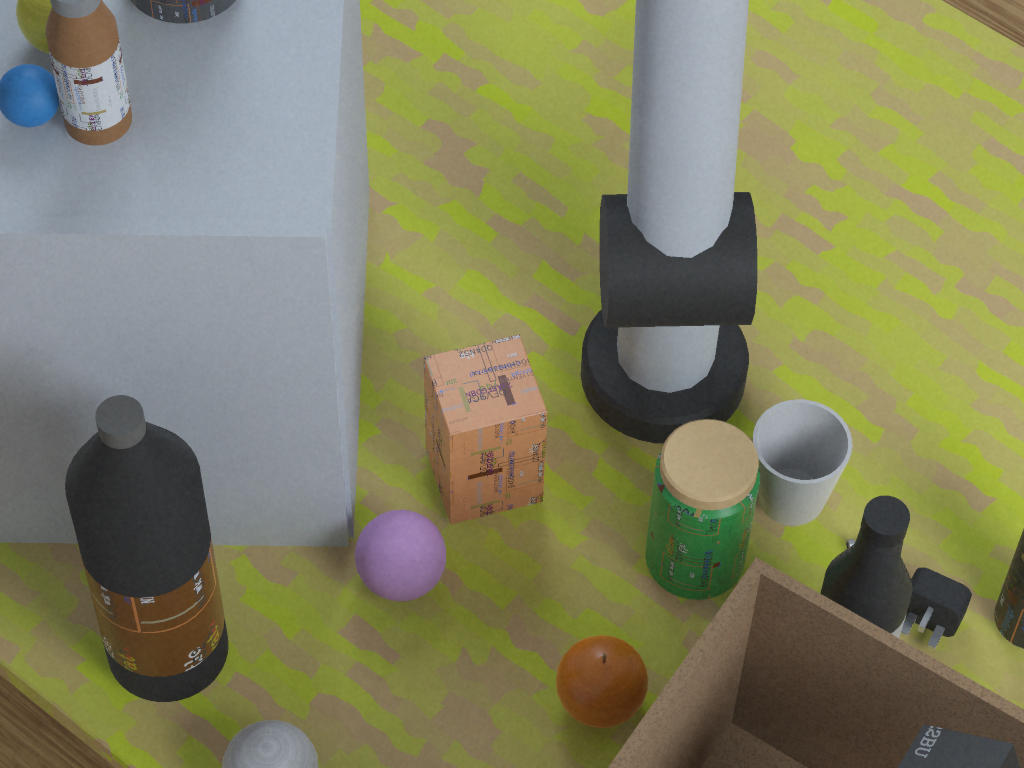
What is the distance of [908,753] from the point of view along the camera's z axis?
61.35 inches

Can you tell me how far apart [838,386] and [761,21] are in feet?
1.241

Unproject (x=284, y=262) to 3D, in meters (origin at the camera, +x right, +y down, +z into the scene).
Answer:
(-0.143, -0.076, 1.599)

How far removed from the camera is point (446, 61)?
2.160m

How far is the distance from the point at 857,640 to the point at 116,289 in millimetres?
524

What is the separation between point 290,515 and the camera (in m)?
1.859

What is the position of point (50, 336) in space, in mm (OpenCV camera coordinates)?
(-302, -31, 1669)

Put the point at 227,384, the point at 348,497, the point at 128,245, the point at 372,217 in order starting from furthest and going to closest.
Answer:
the point at 372,217, the point at 348,497, the point at 227,384, the point at 128,245

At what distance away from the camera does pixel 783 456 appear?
1.923m

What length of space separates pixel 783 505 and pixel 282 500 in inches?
14.53

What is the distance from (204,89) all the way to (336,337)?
0.602 ft

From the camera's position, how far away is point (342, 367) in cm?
172.4

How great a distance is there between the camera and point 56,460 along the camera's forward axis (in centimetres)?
179.7

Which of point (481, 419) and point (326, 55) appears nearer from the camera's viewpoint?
point (326, 55)

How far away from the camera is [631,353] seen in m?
1.915

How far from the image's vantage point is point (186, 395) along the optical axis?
1.727 metres

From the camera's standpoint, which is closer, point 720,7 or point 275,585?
point 720,7
